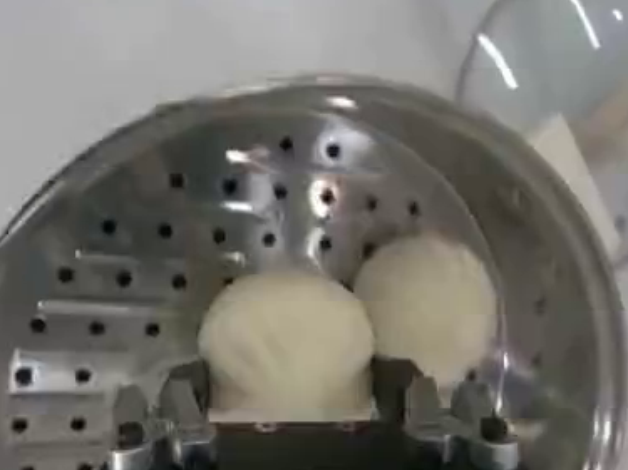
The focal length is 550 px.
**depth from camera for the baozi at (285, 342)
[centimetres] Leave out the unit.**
18.6

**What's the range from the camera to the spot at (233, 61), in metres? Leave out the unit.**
0.385

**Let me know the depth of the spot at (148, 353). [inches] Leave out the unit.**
9.5

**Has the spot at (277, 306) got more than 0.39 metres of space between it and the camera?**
No.

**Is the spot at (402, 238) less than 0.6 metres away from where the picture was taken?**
Yes.

